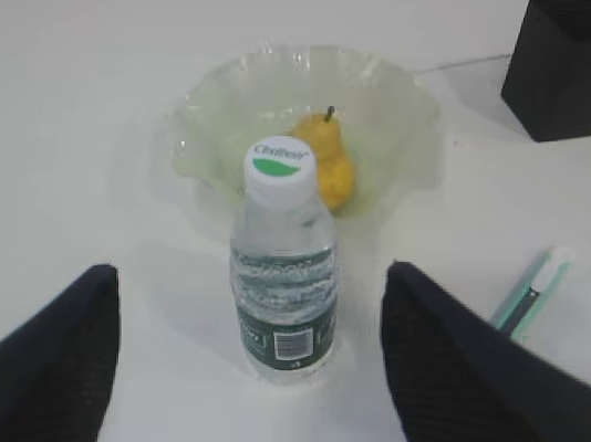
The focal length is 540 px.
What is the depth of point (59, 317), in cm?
9.3
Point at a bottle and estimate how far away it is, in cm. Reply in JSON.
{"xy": [281, 262], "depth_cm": 25.9}
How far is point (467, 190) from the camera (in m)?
0.445
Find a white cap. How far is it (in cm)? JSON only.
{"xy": [279, 162], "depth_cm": 23.5}
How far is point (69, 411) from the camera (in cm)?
9.0
